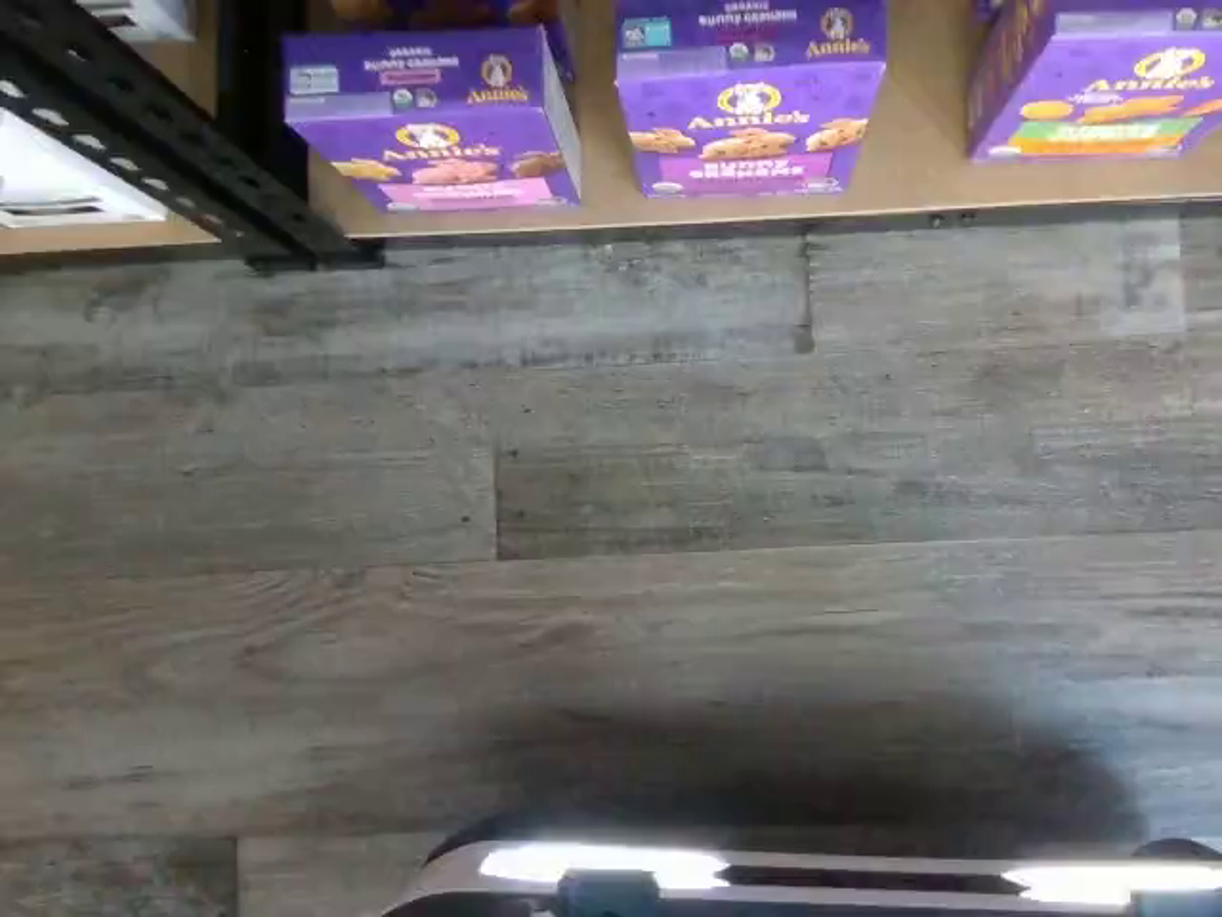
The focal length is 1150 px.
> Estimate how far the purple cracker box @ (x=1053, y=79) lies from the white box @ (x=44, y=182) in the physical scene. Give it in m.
0.601
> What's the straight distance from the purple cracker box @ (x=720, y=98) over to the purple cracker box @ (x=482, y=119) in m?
0.128
